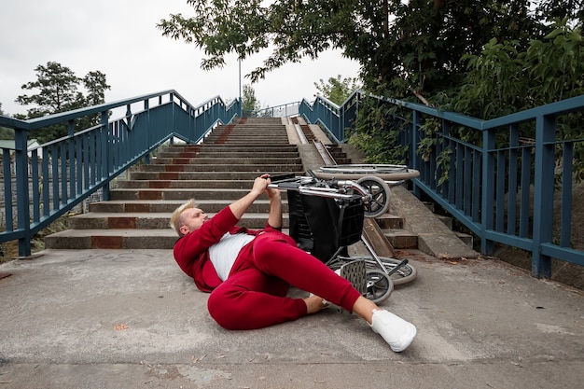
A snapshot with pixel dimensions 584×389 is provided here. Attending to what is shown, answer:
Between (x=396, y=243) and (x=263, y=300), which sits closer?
(x=263, y=300)

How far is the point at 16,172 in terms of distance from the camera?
3658 millimetres

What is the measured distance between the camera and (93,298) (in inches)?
107

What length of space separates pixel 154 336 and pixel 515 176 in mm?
3098

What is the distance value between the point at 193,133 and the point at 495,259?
320 inches

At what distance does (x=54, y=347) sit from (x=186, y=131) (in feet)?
26.2

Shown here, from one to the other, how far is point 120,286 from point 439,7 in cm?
523

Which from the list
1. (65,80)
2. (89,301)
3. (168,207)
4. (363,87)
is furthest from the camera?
(65,80)

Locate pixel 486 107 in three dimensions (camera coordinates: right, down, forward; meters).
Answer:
(1.92, -0.86, 4.05)

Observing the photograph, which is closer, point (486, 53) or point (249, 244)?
point (249, 244)

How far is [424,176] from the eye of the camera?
5.24m

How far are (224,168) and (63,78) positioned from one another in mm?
38744

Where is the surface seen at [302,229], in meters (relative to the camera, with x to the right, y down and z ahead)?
(0.07, 0.23, 2.74)

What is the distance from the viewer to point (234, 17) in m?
7.26

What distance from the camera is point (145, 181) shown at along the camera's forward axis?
242 inches

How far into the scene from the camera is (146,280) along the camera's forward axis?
3148mm

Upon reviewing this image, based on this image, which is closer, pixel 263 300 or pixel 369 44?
pixel 263 300

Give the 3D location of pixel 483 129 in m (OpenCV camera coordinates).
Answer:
(1.78, -0.61, 3.82)

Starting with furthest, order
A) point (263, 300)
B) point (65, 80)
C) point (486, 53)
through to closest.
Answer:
point (65, 80) → point (486, 53) → point (263, 300)

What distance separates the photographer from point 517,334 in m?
2.09

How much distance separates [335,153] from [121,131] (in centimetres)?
384

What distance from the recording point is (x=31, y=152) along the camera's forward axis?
3879 millimetres

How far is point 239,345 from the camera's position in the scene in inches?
77.7
